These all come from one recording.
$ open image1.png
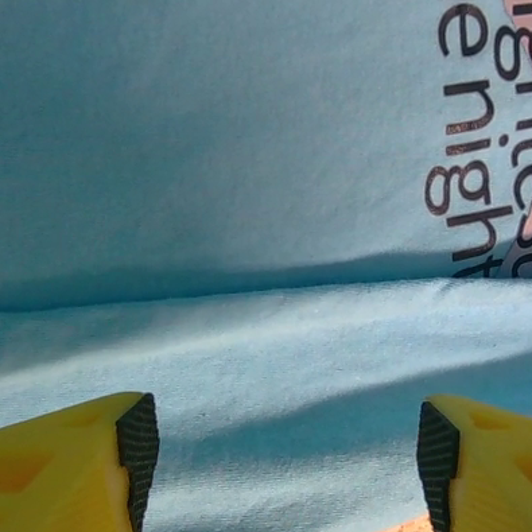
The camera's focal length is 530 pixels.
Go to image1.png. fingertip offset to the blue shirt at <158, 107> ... 1.1 inches left / 1.8 inches up / 1.6 inches forward
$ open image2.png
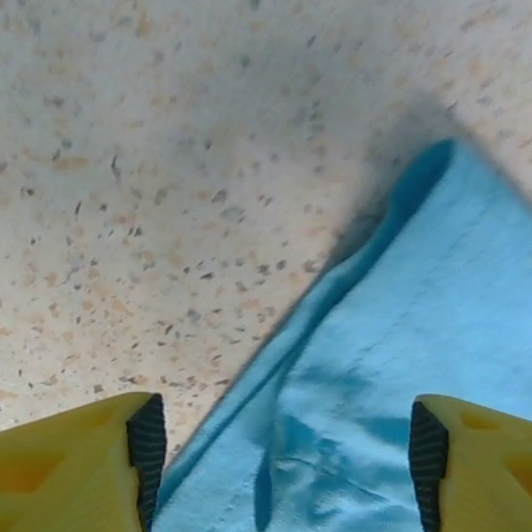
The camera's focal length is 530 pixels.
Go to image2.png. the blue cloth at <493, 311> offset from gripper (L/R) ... 2.4 inches right
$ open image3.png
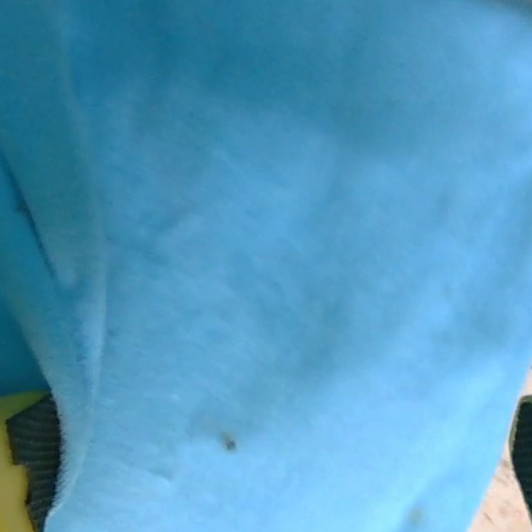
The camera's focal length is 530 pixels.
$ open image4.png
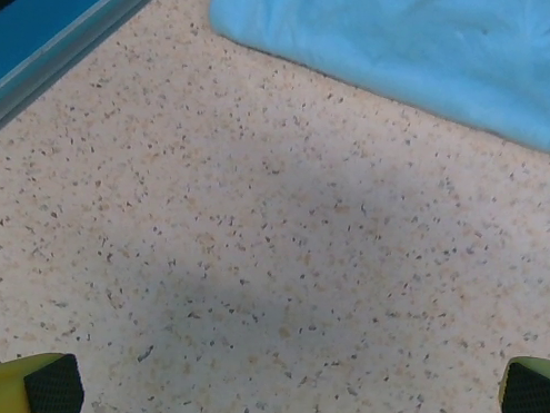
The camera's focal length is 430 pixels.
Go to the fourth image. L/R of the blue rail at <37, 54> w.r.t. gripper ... left
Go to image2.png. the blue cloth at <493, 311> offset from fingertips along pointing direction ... 2.3 inches
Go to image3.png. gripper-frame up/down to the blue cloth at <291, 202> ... 0.6 inches up
